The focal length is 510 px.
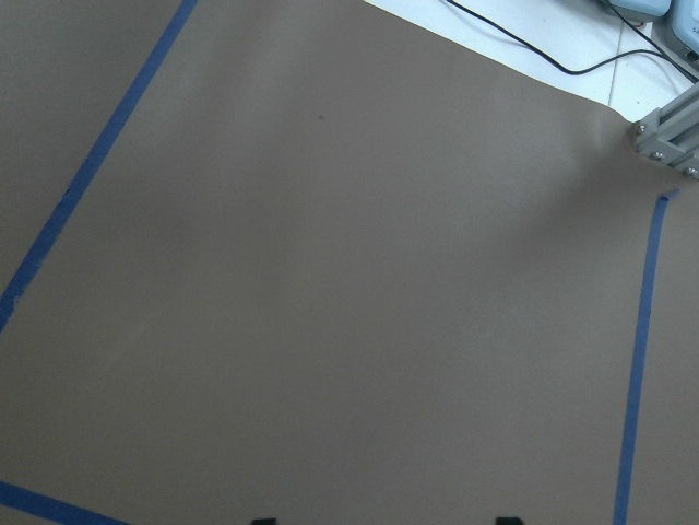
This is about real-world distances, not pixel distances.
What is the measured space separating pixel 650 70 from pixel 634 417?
45.7 cm

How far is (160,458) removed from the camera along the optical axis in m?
0.279

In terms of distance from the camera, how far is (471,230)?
1.202ft

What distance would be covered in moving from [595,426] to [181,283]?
28.8cm

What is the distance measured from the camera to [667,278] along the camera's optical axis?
15.50 inches

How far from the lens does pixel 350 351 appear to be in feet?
1.051

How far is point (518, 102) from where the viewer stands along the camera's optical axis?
1.350ft

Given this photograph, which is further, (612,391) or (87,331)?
(612,391)

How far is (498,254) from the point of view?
0.365 m

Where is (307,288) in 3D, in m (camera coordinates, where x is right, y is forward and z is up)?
(-0.027, 0.326, -0.015)

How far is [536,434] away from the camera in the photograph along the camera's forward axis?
0.332m

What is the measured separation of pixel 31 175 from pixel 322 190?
180 millimetres

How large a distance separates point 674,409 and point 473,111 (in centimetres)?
26.4

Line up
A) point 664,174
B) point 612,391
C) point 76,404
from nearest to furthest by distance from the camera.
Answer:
point 76,404, point 612,391, point 664,174

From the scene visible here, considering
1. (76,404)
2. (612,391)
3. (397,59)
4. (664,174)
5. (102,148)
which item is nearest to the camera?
(76,404)

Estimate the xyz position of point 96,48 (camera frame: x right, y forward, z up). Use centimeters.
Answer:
(-17.1, 34.2, 14.6)

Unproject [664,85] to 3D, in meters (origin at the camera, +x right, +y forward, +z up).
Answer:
(0.377, 0.606, 0.215)

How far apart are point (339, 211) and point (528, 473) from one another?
20.9 cm

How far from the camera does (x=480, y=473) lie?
31.6 centimetres

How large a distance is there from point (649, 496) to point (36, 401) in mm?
383

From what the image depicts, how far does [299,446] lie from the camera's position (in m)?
0.297

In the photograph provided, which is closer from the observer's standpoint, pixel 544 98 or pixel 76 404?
pixel 76 404

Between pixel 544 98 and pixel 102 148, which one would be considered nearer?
pixel 102 148
